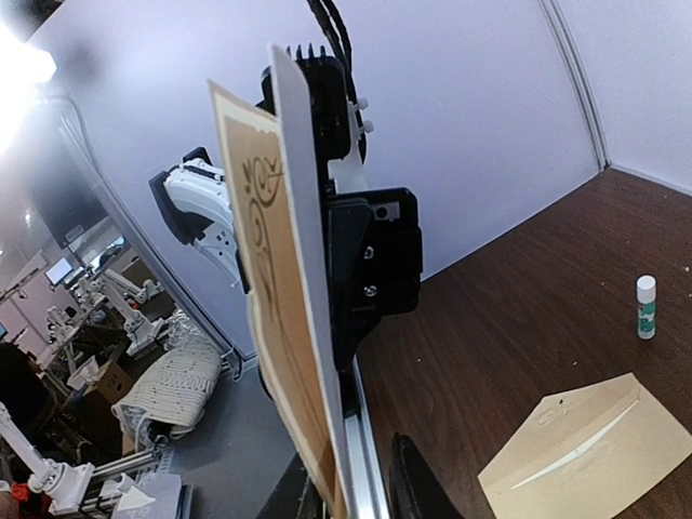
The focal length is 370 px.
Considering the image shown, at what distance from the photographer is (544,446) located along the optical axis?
0.331m

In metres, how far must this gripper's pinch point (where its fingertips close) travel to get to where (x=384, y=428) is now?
0.437

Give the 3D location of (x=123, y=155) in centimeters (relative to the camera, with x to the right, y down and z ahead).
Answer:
(-44.9, -20.1, 61.2)

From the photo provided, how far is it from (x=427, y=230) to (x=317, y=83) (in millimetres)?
638

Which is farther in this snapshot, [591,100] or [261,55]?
[591,100]

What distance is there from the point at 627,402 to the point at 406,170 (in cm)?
55.7

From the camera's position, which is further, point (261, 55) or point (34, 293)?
point (34, 293)

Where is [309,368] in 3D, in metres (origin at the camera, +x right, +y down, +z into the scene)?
(-0.008, 0.021, 0.068)

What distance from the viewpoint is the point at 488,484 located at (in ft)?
1.088

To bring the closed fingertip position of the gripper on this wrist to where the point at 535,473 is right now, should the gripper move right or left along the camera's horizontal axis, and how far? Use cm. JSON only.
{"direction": "right", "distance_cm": 19.7}

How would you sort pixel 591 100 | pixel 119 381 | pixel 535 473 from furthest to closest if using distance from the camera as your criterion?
pixel 119 381, pixel 591 100, pixel 535 473

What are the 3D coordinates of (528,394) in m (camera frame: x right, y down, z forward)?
(0.224, 0.174, 0.406)

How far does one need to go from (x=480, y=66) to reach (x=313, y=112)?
64.2 centimetres

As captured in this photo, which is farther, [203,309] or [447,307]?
[203,309]

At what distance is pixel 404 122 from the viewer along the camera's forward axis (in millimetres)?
668

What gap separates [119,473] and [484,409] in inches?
32.37

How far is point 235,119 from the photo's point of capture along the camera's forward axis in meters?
0.062

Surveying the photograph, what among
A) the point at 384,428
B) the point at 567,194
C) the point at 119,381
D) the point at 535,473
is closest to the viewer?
the point at 535,473

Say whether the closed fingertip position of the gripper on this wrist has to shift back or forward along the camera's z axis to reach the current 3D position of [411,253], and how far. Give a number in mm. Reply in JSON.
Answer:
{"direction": "forward", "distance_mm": 112}

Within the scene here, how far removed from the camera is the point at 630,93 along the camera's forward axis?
1.758ft

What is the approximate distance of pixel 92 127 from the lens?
0.578 meters

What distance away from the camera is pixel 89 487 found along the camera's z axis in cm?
62.9

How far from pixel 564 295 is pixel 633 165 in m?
0.429

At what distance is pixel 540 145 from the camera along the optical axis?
2.354 feet

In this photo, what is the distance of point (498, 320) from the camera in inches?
21.24

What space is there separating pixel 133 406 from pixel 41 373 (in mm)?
2544

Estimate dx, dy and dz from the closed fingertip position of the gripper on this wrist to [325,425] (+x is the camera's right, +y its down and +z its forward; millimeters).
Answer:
(-7, -20, -23)
